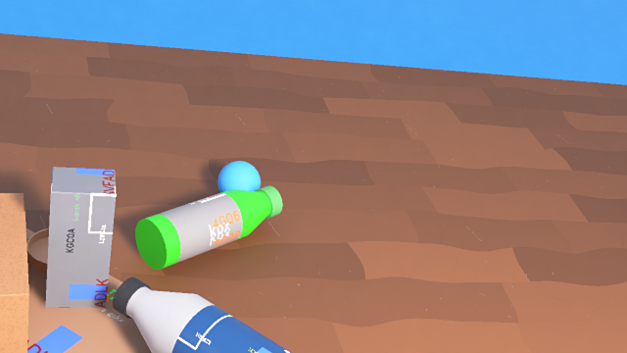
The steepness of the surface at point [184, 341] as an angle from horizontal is 55°.
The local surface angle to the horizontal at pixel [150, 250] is 90°.
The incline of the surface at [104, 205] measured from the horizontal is 90°.
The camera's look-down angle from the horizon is 31°.
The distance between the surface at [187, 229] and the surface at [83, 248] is 4 inches.
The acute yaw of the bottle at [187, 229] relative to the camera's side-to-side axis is 44°.
